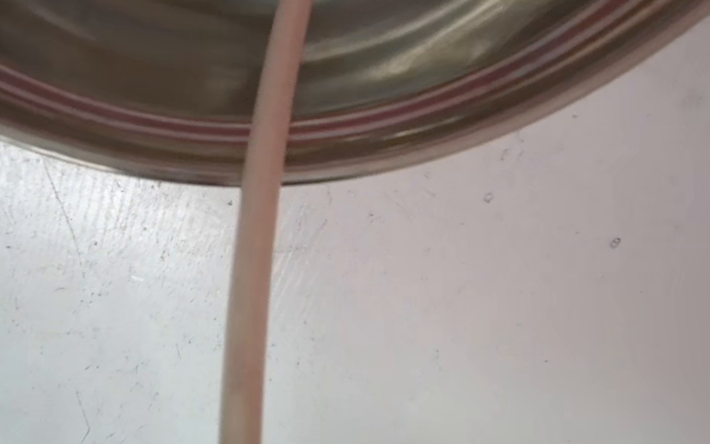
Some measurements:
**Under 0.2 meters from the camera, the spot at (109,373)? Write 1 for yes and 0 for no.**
0

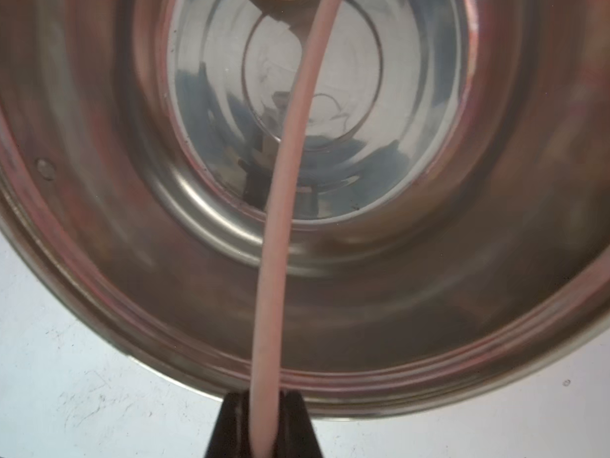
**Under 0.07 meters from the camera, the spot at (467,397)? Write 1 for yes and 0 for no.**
0

